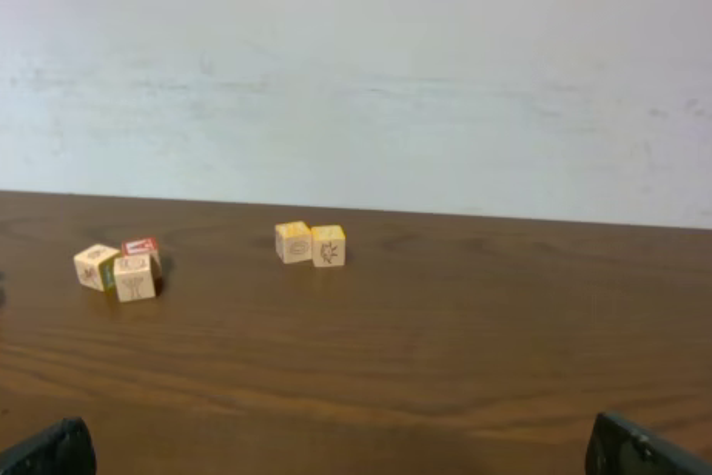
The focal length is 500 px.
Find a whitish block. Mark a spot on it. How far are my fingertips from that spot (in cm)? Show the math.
Where the fingertips would meet: pixel (328, 459), depth ≈ 9.5 cm
Whitish block: pixel (292, 232), depth ≈ 47.5 cm
Forward = object depth - fingertip depth = 47.5 - 9.5 = 38.0 cm
Right of the fingertips ≈ -3.6 cm
Down from the fingertips ≈ -7.6 cm
Distance = √(forward² + right² + down²) = √(38.0² + (-3.6)² + (-7.6)²) = 38.9 cm
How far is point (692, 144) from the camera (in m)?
0.516
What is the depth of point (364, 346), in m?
0.385
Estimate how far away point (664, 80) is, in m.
0.492
